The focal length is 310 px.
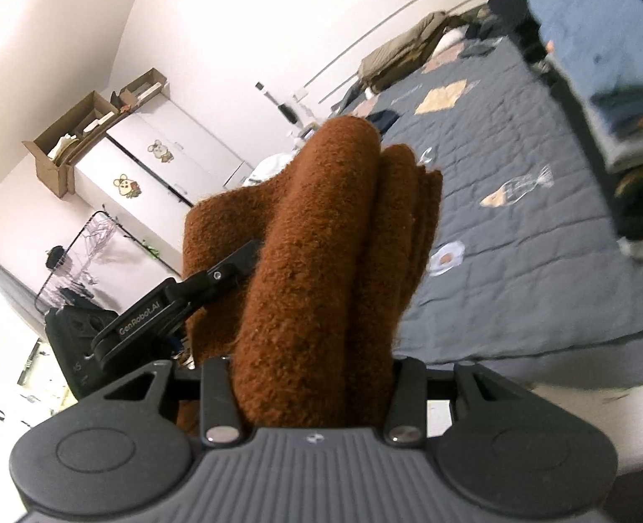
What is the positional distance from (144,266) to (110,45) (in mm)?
2193

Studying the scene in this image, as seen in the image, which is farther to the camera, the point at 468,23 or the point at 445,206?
the point at 468,23

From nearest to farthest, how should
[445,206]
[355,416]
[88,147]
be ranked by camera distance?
[355,416] → [445,206] → [88,147]

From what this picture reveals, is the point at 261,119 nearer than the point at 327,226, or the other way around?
the point at 327,226

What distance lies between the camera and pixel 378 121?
1080mm

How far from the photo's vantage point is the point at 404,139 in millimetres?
873

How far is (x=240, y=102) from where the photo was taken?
2322 millimetres

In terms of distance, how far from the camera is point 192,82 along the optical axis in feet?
7.38

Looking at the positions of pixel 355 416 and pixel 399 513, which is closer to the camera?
pixel 399 513

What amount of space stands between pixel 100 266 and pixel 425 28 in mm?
2861

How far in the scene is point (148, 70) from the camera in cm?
219.3

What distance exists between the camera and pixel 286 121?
7.705ft

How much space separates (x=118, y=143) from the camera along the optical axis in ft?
6.70

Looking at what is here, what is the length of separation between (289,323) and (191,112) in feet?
10.11

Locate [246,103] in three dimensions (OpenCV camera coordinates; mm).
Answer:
(-621, -1318, 2321)

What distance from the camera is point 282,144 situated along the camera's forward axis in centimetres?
255.3

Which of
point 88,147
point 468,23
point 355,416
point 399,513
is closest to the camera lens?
point 399,513

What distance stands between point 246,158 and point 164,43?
1.40 metres

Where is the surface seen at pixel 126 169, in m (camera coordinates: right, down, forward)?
(-1.553, -0.749, 2.078)

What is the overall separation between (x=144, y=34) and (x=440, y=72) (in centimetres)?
250.4

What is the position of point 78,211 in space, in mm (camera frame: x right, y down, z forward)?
(-2149, -467, 2129)

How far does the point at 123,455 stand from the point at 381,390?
0.06 m

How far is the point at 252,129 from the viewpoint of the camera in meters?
2.52
